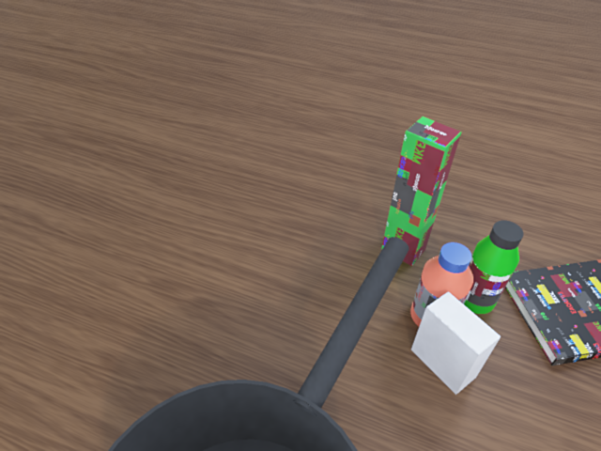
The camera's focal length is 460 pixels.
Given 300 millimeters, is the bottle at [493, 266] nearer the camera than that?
No.
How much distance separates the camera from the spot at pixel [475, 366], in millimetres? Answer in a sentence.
It's roughly 444 millimeters from the lens.
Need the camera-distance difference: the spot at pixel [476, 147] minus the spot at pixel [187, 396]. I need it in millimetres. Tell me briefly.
Close to 416 millimeters.
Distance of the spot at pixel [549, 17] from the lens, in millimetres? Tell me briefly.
Roughly 1157 millimeters from the viewpoint.
